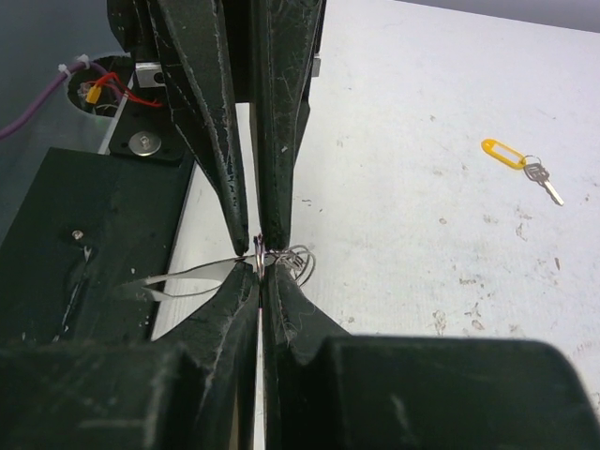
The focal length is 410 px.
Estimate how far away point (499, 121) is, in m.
0.464
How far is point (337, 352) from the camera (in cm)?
3.5
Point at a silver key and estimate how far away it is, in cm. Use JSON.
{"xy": [537, 173], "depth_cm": 42.7}
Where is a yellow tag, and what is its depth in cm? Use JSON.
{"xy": [493, 147], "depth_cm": 44.1}
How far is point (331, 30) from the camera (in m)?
0.523
